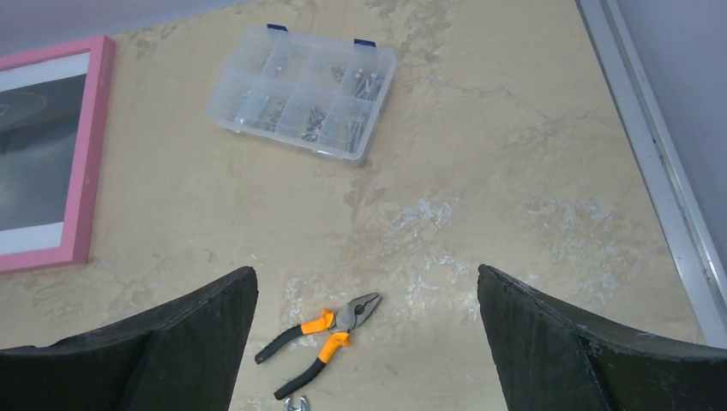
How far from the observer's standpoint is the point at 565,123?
1.326 feet

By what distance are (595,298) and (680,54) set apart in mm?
279

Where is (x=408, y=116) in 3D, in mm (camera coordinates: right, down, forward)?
(45, -111, 437)

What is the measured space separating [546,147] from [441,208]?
0.430ft

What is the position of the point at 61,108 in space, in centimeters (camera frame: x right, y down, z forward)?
(-43.7, -14.5, 51.9)

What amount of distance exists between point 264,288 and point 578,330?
1.214 ft

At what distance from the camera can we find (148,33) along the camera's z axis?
0.545m

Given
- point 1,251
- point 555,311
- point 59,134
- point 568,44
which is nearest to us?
point 555,311

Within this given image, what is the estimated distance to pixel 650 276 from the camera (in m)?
0.350

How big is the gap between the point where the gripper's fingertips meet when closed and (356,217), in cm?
26.6

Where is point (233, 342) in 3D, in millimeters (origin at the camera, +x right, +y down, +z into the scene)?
(-45, 43, 122)

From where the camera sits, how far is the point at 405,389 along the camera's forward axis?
0.357 metres

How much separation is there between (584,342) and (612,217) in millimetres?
357

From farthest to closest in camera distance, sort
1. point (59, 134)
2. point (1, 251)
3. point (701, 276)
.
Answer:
point (59, 134) > point (1, 251) > point (701, 276)

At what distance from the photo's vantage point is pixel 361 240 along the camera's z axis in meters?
0.405

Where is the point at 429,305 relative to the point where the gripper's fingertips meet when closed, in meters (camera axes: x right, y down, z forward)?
(0.061, 0.069, 0.227)

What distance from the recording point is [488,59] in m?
0.441

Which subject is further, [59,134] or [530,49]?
[59,134]

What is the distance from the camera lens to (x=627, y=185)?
0.376 meters

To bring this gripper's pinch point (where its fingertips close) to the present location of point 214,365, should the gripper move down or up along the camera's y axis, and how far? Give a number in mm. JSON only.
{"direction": "down", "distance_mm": 19}

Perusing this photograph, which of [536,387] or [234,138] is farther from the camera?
[234,138]

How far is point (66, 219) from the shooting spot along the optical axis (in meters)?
0.453

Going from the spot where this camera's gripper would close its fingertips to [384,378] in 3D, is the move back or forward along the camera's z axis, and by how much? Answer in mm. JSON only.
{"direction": "forward", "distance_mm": 214}

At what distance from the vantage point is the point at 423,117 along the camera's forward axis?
1.424 feet

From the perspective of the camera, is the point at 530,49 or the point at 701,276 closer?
the point at 701,276

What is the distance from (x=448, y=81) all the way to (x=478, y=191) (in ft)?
0.464

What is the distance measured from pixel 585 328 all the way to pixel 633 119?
418mm
